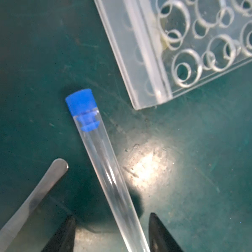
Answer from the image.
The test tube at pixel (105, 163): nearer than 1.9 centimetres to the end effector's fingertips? No
